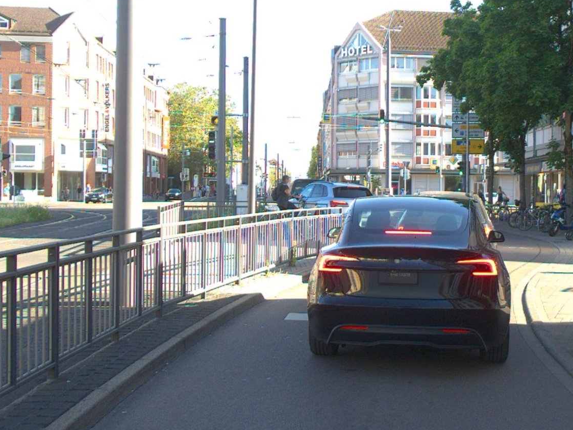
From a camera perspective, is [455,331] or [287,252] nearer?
[455,331]

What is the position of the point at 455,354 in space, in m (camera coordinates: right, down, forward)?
(1.46, 1.15, 7.08)

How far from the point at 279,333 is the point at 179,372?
6.20ft

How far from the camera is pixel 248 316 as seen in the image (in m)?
9.84

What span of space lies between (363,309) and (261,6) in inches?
285

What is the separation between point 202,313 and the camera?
31.0ft

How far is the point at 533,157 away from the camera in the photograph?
43273 millimetres

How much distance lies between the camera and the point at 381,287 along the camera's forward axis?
269 inches

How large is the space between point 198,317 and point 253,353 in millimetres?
1357

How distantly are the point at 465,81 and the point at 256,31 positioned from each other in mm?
22191

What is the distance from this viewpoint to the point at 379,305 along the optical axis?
6.81 m

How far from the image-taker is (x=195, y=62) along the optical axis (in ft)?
98.3

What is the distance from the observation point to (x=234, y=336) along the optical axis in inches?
339

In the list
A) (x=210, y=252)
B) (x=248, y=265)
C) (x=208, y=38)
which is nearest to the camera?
(x=210, y=252)

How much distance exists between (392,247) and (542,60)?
23.2 metres

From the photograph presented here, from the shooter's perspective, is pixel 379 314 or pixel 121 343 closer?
pixel 379 314

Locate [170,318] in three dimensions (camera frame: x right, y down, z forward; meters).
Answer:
(-1.23, 1.05, 8.94)

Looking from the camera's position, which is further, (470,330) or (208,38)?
(208,38)

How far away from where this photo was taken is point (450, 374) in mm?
6857

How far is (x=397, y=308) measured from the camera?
677 cm

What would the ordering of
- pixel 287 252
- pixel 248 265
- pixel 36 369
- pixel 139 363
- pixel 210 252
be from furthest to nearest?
pixel 287 252, pixel 248 265, pixel 210 252, pixel 139 363, pixel 36 369

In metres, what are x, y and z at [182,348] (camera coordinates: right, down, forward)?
(-0.93, 1.15, 7.60)

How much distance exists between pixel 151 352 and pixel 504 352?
3.09 meters
